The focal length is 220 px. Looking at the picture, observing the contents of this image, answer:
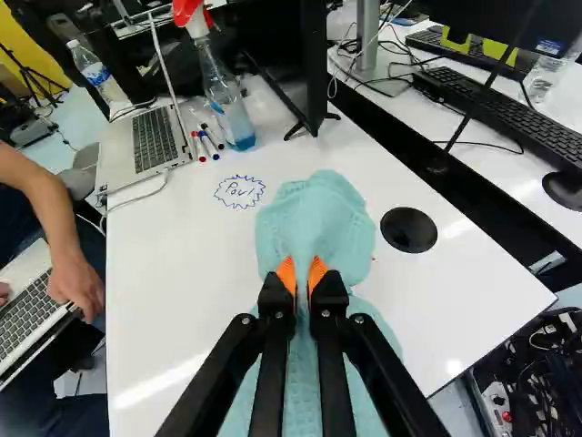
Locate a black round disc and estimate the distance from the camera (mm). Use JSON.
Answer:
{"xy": [407, 229], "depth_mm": 363}

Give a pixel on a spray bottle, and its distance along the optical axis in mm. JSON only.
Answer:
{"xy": [227, 100], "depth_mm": 434}

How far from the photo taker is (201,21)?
0.35 metres

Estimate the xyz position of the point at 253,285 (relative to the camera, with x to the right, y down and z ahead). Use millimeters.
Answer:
(-72, 92, 344)

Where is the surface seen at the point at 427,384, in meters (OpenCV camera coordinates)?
(0.152, 0.186, 0.253)

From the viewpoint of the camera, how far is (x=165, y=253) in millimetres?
394

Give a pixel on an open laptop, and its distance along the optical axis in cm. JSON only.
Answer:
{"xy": [150, 140], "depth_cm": 57.2}

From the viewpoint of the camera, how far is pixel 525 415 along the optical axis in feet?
2.10

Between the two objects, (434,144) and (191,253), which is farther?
(434,144)

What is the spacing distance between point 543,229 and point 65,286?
926mm

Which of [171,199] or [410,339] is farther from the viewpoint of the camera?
[171,199]

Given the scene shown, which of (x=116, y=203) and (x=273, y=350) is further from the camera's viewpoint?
(x=116, y=203)

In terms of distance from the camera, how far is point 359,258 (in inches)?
7.92

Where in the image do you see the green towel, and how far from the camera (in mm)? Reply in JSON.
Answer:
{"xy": [314, 218], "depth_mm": 202}

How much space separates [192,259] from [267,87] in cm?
58.4

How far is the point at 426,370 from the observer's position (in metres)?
0.26

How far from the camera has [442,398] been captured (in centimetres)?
80.5

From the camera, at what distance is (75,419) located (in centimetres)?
56.0

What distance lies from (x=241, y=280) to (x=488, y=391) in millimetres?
947

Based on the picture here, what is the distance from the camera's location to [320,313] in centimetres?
12.9
